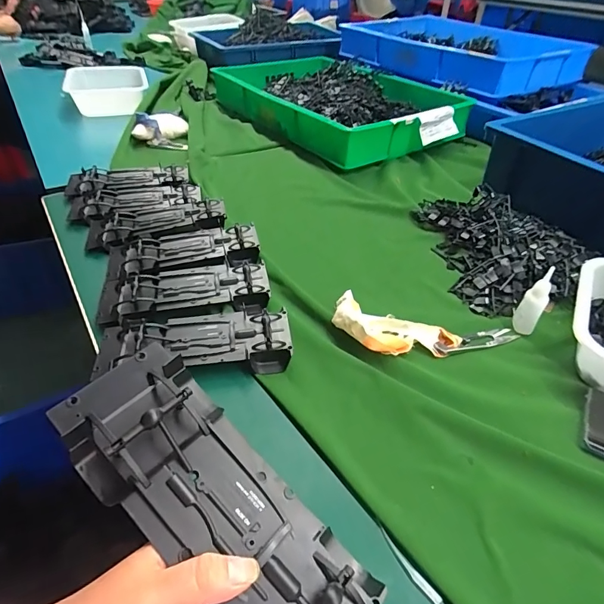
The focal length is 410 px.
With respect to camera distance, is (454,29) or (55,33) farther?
(55,33)

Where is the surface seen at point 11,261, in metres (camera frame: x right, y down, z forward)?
(-0.987, -0.139, 1.407)

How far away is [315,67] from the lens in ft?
3.648

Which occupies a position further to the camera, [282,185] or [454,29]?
[454,29]

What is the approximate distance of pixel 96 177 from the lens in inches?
26.91

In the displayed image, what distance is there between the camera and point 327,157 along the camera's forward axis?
78.1 cm

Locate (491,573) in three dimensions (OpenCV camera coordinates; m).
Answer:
(0.133, 0.191, 0.291)

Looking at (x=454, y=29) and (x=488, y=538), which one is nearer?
(x=488, y=538)

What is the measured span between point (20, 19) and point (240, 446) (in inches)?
79.19

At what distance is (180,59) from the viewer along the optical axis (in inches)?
52.44

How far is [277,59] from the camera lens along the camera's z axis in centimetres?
114.9

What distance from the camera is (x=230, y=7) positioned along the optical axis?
1762mm

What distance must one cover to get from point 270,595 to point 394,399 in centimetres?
22.0

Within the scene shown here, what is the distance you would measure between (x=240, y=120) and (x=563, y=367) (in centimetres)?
85.1

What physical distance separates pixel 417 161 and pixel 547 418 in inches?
22.27

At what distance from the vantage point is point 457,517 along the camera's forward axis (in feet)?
1.047

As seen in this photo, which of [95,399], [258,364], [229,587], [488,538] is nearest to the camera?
[229,587]

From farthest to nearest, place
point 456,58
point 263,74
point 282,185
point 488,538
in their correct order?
point 263,74, point 456,58, point 282,185, point 488,538

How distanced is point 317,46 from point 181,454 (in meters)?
1.236

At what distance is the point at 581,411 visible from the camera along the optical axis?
39.0cm

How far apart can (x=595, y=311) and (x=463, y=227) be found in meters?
0.195

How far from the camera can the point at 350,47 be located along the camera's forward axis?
3.602ft

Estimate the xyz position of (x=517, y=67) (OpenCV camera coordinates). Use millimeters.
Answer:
(429, -467, 823)
